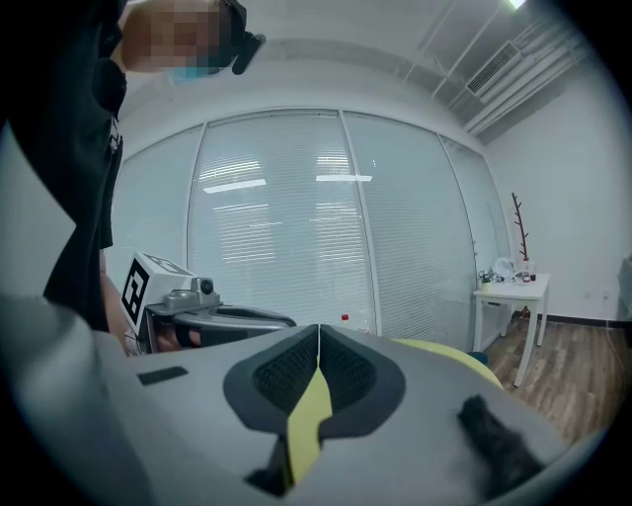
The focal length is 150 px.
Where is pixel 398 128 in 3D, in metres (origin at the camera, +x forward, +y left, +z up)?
(1.020, -0.722, 1.119)

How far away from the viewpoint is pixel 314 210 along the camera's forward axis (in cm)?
86.0

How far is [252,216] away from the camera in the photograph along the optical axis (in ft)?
2.662

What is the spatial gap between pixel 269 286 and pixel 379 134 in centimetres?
139.7

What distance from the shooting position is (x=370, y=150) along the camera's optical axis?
0.950 m

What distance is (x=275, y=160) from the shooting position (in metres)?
0.856

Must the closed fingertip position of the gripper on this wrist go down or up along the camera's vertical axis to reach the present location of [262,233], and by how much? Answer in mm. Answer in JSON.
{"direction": "up", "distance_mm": 161}

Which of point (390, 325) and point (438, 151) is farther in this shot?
point (438, 151)

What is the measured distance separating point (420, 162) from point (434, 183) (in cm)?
21.5

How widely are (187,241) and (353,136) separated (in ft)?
4.423

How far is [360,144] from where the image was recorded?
945 mm

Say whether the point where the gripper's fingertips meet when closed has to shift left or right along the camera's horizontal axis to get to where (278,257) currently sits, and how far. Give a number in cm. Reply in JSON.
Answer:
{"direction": "left", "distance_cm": 21.4}

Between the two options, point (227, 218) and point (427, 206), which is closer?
point (227, 218)

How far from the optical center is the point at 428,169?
1007 millimetres

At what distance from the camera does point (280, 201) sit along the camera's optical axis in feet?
2.756

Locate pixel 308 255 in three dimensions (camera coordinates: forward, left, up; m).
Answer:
(0.837, 0.056, -0.016)

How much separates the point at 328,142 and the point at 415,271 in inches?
42.33

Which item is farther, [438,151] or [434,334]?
[438,151]

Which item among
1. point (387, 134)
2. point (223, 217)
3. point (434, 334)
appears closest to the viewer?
point (223, 217)

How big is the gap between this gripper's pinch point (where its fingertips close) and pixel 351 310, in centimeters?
81.9

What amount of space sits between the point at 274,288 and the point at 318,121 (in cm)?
124.1

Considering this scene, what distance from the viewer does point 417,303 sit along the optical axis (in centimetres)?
88.4

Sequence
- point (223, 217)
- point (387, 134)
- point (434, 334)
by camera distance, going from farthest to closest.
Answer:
1. point (387, 134)
2. point (434, 334)
3. point (223, 217)

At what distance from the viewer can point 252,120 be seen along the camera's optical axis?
0.868 metres

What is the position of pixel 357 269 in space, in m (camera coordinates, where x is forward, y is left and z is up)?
(0.869, -0.236, -0.099)

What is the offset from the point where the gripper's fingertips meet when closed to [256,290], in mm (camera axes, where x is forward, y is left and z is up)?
(678, 341, -156)

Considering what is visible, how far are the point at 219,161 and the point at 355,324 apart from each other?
50.81 inches
